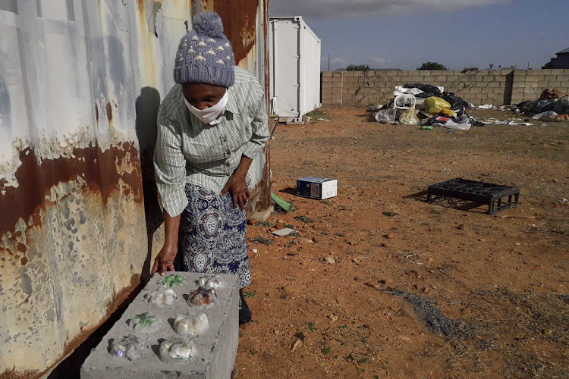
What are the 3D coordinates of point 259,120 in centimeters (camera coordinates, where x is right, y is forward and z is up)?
(-13, 234, 37)

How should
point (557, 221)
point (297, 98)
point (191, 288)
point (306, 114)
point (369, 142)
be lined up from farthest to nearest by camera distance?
point (306, 114)
point (297, 98)
point (369, 142)
point (557, 221)
point (191, 288)

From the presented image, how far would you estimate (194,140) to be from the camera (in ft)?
7.00

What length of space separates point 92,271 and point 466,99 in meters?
19.6

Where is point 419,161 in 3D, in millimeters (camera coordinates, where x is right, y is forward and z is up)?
(2469, 7996, 522)

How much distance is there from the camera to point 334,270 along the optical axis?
11.3 ft

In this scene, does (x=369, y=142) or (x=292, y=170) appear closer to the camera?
(x=292, y=170)

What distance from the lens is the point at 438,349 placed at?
2.45 metres

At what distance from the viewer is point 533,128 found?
12.3 metres

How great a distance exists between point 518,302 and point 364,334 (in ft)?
3.89

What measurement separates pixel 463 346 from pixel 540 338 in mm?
486

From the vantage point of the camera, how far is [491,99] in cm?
1873

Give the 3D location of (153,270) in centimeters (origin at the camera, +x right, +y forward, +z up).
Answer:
(-66, 219, -41)

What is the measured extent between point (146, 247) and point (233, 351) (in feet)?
2.45

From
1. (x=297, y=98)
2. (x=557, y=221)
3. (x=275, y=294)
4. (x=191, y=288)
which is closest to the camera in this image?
(x=191, y=288)

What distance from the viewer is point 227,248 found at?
248 centimetres

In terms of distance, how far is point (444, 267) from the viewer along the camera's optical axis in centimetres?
354

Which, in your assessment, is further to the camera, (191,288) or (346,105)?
(346,105)

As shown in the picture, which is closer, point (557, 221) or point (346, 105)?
point (557, 221)

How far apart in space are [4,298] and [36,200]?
35cm

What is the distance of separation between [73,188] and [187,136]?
0.57m

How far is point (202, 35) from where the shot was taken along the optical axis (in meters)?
1.92

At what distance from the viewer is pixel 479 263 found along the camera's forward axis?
142 inches
